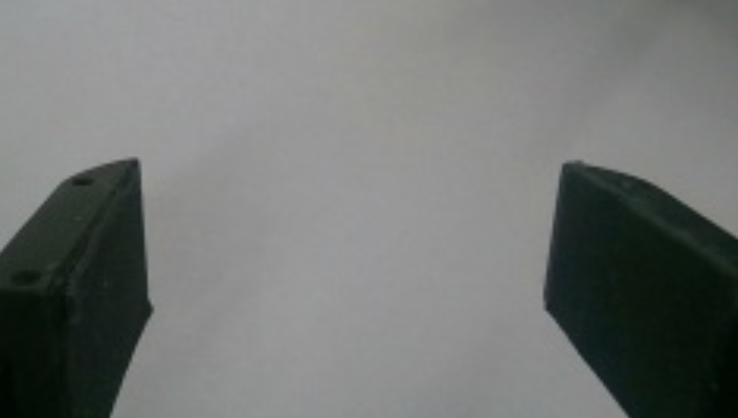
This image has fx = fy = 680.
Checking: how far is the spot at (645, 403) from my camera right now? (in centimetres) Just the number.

9.2

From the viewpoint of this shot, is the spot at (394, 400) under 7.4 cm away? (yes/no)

No

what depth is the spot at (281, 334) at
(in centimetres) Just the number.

16.9

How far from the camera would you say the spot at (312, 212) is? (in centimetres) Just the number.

19.0

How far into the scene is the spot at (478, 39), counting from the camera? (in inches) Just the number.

10.1

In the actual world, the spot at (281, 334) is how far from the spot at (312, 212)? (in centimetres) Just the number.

3.7

